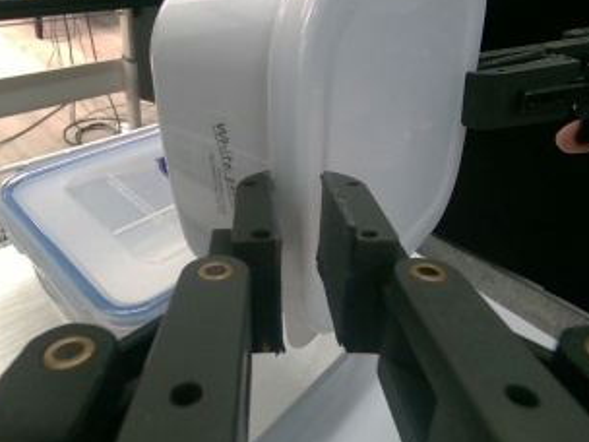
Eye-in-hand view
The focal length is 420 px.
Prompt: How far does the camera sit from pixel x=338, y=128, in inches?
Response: Around 6.1 inches.

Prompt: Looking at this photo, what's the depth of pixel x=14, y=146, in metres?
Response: The camera is 1.768 metres from pixel x=14, y=146.

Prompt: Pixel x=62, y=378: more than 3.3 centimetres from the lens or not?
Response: yes

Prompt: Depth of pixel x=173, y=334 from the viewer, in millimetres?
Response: 60 millimetres, roughly.

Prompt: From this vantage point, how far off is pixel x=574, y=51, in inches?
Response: 7.5 inches, roughly.

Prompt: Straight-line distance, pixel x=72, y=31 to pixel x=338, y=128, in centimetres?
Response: Approximately 250.6 centimetres.

